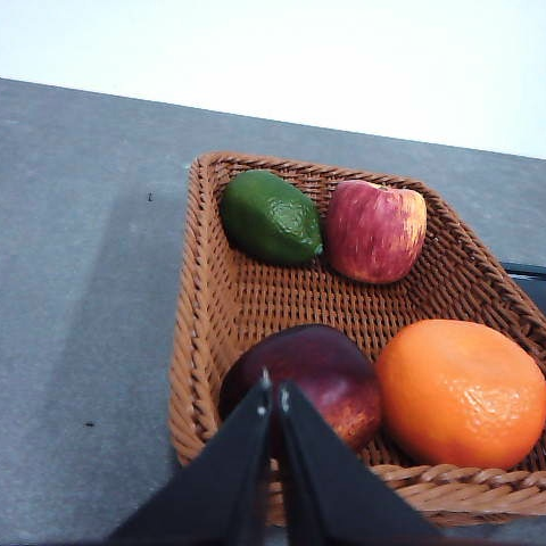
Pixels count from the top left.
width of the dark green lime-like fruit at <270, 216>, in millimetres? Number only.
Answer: 81
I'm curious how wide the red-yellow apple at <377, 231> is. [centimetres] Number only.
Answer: 6.7
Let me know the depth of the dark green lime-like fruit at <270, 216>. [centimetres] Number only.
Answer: 34.8
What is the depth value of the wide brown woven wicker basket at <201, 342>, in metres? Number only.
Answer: 0.214
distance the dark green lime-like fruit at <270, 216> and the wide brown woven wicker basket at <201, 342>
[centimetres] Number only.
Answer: 15.2
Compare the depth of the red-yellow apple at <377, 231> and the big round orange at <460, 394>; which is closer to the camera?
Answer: big round orange
